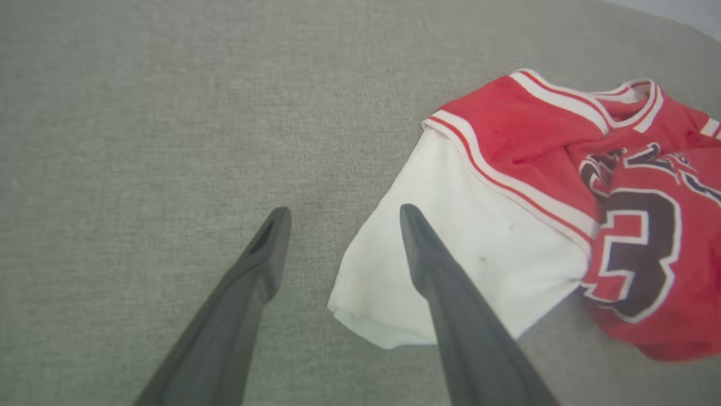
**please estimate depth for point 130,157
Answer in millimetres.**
Roughly 146 mm from the viewpoint.

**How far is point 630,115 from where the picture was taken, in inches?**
The camera is 8.4 in from point 630,115.

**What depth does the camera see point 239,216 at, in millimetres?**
About 145 mm.

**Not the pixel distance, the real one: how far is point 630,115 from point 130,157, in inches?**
Approximately 14.0 in.

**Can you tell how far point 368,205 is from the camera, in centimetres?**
Approximately 15.9 cm.

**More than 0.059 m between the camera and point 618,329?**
Yes.

